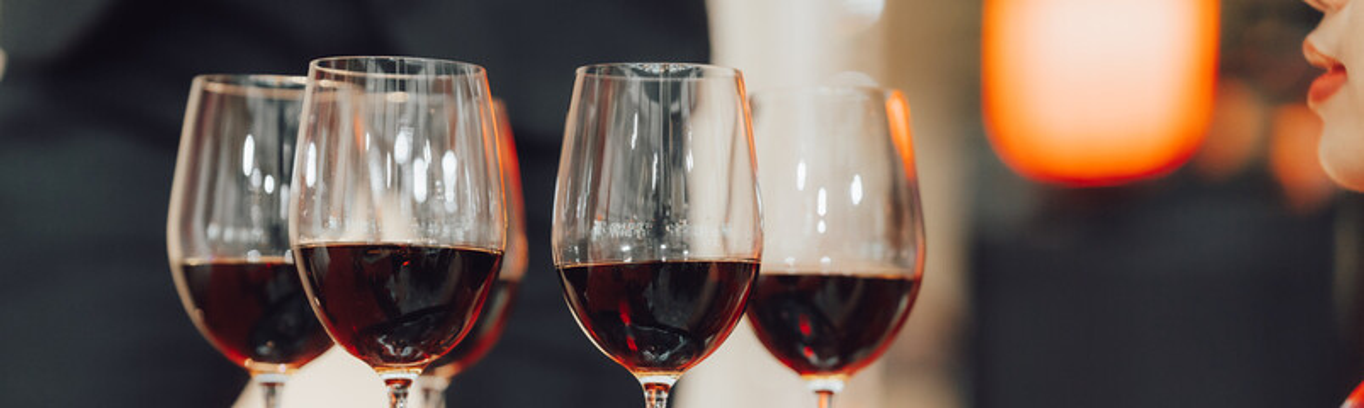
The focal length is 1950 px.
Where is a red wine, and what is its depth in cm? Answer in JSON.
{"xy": [396, 296], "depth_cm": 71.6}
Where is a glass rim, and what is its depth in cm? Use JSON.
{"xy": [354, 73], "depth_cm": 71.7}
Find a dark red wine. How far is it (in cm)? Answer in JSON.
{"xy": [658, 308], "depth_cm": 71.7}
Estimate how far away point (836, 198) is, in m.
0.851
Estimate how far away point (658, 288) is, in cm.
71.6
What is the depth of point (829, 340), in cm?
83.6
